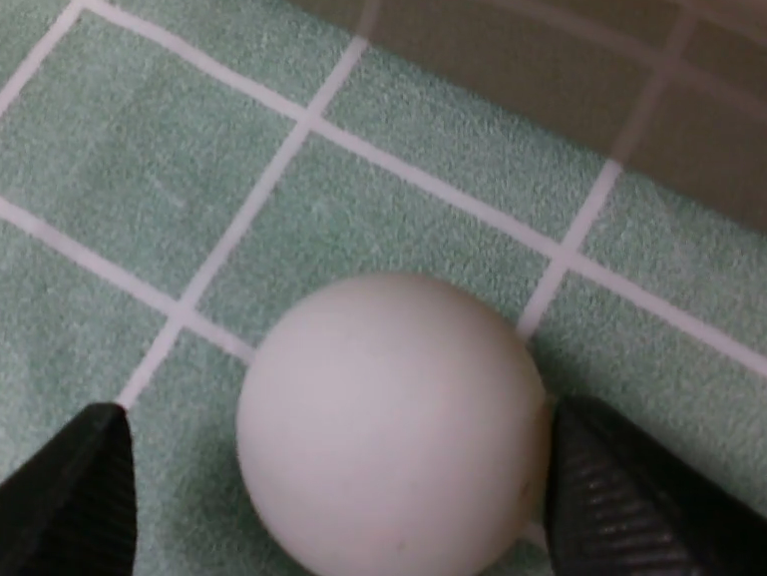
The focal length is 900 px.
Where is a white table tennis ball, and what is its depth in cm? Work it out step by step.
Position in the image: (394, 424)
Opposite edges: (236, 424), (549, 424)
Size in pixels = 549 - 236 = 313 px
Real size ≈ 3.8 cm
Distance = focal length · real size / size in pixels = 900 · 3.8 / 313 = 10.9 cm
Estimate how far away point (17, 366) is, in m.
0.139
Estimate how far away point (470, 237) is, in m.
0.145
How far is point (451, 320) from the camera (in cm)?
10.7
